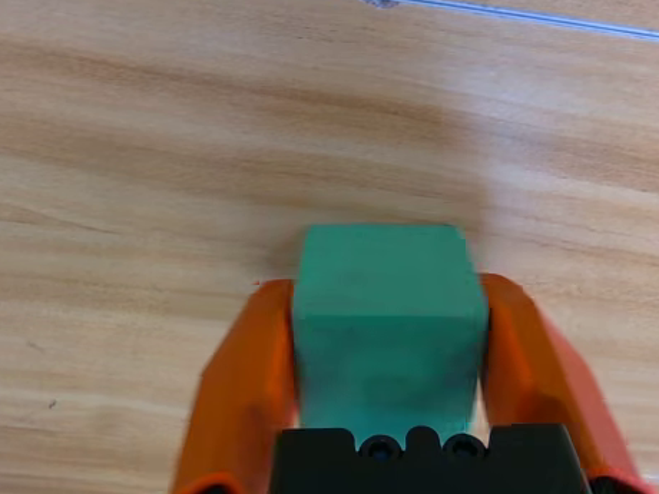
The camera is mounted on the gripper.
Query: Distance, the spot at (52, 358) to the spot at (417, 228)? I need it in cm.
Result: 11.8
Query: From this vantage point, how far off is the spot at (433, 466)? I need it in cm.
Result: 7.2
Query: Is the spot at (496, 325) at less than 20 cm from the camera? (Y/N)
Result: Y
